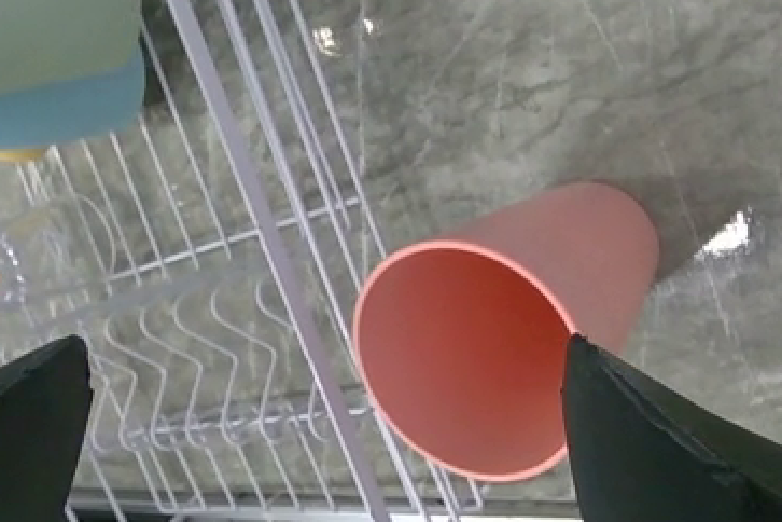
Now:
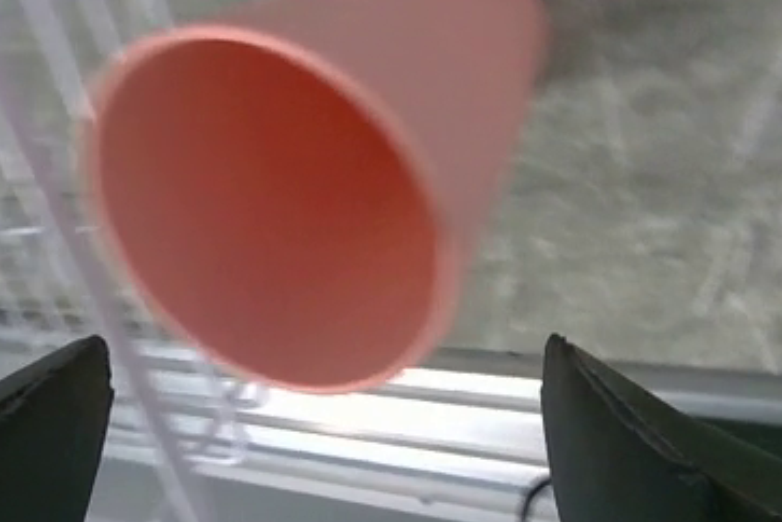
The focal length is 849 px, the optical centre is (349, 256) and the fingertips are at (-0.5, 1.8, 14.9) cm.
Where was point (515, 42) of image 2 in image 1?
[635, 247]
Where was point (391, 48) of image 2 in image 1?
[542, 247]
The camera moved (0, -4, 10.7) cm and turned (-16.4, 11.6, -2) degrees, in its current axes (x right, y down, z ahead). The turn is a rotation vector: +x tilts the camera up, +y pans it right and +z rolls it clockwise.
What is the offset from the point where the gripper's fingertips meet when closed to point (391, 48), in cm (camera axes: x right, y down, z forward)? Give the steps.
Same point in image 1: (542, 247)
Lens distortion: small
Without the rotation = (542, 247) rotated by (16.4, -11.6, 2) degrees = (375, 3)
Shift in y = 3 - 48 = -45 px
Pixels from centre = 3 - 256 = -253 px
Depth = (focal length * move down - pixels from centre * move ahead) / shift = (849 * (-4) - (-253) * 10.7) / (-45) = (-3396 - (-2707.1)) / (-45) = -688.9 / (-45) = 15.3 cm
Right of the camera = (x - centre x) * depth / focal length = (391 - 349) * 15.3 / 849 = 0.8 cm
Down from the camera = (y - centre y) * depth / focal length = (48 - 256) * 15.3 / 849 = -3.7 cm
From the fingertips = (right, down, depth) - fingertips = (0.8, -3.7, 15.3) - (-0.5, 1.8, 14.9) = (1.3, -5.5, 0.4) cm
Between the fingers? no
